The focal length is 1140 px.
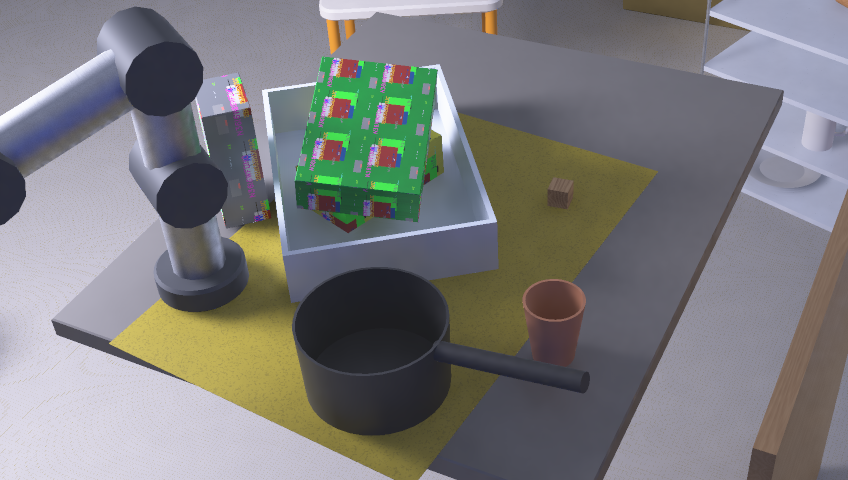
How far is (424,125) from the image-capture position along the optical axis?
4.752ft

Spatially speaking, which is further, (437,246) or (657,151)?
(657,151)

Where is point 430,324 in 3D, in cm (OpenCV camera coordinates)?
(0.7, 9.7, 131.0)

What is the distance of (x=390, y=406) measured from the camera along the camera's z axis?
3.942ft

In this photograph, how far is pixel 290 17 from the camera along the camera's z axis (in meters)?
3.655

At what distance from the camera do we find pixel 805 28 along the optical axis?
2.524 m

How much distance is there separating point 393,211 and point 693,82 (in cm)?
57.7

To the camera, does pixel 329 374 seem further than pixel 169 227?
No

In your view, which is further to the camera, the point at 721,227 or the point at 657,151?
the point at 657,151

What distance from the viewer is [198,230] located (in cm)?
135.0

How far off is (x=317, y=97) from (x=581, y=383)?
0.563 metres

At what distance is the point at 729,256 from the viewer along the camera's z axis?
263.4 cm

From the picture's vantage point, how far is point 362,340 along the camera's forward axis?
1.337 m

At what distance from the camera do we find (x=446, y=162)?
1.603 meters

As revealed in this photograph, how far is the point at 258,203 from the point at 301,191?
12.6 centimetres

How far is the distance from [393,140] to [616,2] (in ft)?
7.680

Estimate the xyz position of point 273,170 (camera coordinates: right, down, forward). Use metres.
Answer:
(-0.196, -0.091, 1.490)
